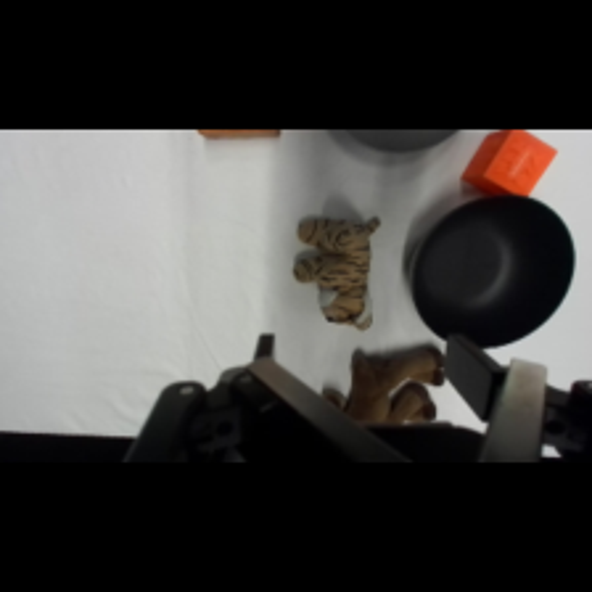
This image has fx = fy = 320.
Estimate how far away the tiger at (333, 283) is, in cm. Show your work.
Physical size ≈ 12.5 cm
Endpoints: (330, 321), (339, 218)
Size in the image = √((339 - 330)² + (321 - 218)²) = 103 px
Distance = focal length × physical size / size in the image = 320 × 12.5 / 103 = 38.8 cm
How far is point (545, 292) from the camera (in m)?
0.396
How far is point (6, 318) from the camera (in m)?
0.456
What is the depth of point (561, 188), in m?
0.396
